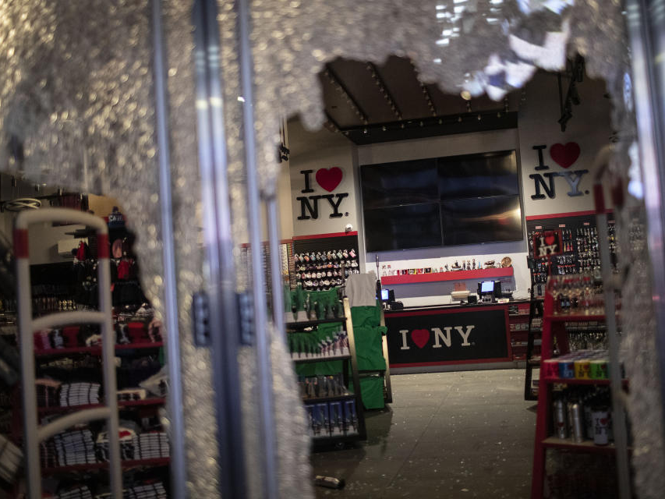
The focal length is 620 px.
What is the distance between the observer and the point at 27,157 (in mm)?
2377

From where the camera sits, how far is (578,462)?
12.4 ft

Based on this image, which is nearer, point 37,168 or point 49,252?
point 37,168

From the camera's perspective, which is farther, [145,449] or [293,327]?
[293,327]

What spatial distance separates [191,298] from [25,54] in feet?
3.72

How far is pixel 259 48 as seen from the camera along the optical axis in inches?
81.0

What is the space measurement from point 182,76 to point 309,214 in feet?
28.8

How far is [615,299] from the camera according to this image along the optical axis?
322 cm

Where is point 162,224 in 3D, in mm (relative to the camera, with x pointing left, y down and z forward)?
(559, -81, 2070)

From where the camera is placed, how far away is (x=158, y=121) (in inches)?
81.7

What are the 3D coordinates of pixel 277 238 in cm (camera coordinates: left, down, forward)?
(19, -4, 220)

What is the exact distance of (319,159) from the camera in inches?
423

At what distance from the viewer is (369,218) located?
1057 cm

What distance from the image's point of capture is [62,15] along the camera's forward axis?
2275 millimetres

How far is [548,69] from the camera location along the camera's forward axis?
6.44 ft

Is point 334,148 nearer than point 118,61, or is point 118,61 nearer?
point 118,61

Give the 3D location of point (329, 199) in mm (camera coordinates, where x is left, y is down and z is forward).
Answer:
(52, -862, 10707)

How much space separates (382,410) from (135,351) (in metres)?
3.12

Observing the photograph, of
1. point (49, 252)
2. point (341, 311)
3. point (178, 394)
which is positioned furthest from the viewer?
point (49, 252)

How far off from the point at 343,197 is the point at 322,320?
5.80 meters

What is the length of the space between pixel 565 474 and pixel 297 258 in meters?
7.54

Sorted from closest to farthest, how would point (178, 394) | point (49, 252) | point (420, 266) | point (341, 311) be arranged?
point (178, 394) < point (341, 311) < point (49, 252) < point (420, 266)

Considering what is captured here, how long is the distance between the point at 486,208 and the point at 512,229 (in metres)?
0.53
